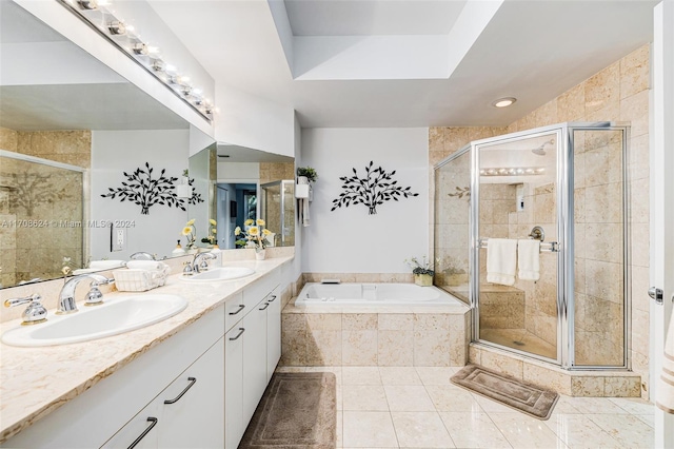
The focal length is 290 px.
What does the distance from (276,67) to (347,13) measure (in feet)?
2.00

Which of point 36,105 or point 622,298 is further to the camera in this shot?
point 622,298

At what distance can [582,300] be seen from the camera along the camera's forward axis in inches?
82.4

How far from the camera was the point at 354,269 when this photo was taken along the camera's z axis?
10.9 feet

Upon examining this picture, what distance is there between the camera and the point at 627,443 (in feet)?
5.16

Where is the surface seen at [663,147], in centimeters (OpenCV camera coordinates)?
(103, -24, 93)

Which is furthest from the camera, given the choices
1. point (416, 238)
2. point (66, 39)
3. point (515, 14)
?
point (416, 238)

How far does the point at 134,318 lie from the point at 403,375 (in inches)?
74.5

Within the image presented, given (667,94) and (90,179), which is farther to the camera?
(90,179)

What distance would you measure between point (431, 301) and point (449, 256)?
2.06ft

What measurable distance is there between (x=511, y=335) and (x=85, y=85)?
10.2 ft

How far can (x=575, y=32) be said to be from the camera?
1703 millimetres

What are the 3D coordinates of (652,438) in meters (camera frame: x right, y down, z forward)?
(1.69, 1.15, 1.58)

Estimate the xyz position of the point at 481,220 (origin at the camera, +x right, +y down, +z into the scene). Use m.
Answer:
(1.23, -0.03, 2.51)

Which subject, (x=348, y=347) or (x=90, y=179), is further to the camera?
(x=348, y=347)

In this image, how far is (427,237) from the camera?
3330 mm

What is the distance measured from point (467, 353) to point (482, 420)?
70 cm

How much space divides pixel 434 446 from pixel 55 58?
2.45m

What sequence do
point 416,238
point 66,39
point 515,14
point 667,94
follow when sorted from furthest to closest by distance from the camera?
point 416,238, point 515,14, point 66,39, point 667,94

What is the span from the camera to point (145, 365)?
793mm

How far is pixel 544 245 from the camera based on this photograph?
7.21 ft

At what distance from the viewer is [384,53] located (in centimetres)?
226

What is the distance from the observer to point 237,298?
1452mm
